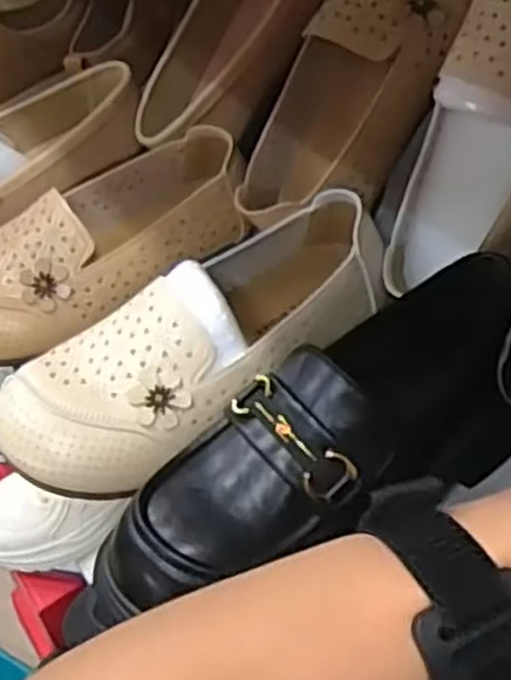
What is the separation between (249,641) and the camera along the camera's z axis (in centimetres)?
22.0

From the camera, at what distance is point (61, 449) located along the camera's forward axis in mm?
411

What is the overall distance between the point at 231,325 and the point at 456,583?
0.702ft

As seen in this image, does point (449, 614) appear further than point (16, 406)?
No

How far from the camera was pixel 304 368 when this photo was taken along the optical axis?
0.39 meters

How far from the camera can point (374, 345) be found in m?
0.41

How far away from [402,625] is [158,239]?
0.32 m

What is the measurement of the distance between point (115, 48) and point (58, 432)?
356 millimetres

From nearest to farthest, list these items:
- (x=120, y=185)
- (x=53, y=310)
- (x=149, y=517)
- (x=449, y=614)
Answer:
1. (x=449, y=614)
2. (x=149, y=517)
3. (x=53, y=310)
4. (x=120, y=185)

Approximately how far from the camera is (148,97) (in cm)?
57.9

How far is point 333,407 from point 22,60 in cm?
45.0

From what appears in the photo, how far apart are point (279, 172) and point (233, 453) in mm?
223

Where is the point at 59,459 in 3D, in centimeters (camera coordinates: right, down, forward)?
(-9.9, 5.9, 41.1)

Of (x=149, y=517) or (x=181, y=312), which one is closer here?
(x=149, y=517)

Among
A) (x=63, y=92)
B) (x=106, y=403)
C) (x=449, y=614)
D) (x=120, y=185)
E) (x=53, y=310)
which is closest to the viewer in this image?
(x=449, y=614)

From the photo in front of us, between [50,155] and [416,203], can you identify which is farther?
[50,155]

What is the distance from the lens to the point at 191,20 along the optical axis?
0.57 m

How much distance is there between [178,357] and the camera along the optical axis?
418mm

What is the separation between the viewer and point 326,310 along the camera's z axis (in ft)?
1.47

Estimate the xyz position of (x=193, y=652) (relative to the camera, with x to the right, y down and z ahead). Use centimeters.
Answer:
(-1.7, 7.9, 21.7)

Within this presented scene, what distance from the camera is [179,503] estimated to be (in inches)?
14.82

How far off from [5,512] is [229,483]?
1.443 ft

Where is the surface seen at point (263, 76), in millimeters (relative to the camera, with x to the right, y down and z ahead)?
(4, -177, 550)
